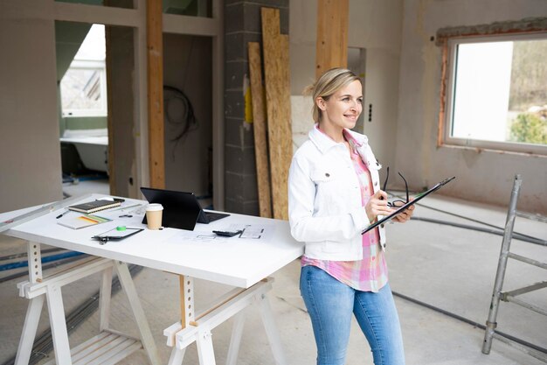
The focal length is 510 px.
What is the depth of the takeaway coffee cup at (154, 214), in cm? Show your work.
Opposite edges: (155, 203), (152, 230)
True size across the line of sight ≈ 11.9 cm
Size in pixels = √((155 - 152)² + (230 - 203)²) = 27 px
Distance = focal length × true size / size in pixels = 510 × 11.9 / 27 = 224.8 cm
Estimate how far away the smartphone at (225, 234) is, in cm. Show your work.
Opposite edges: (212, 232), (242, 232)
True size across the line of sight ≈ 12.6 cm
Size in pixels = 242 - 212 = 30 px
Distance = focal length × true size / size in pixels = 510 × 12.6 / 30 = 214.2 cm
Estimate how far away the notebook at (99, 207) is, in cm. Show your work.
Opposite edges: (71, 210), (123, 199)
True size across the line of sight ≈ 26.9 cm
Size in pixels = √((123 - 71)² + (210 - 199)²) = 53 px
Distance = focal length × true size / size in pixels = 510 × 26.9 / 53 = 258.8 cm
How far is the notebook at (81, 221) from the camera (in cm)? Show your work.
Opposite edges: (57, 223), (110, 220)
True size across the line of sight ≈ 24.9 cm
Size in pixels = √((110 - 57)² + (223 - 220)²) = 53 px
Distance = focal length × true size / size in pixels = 510 × 24.9 / 53 = 239.6 cm
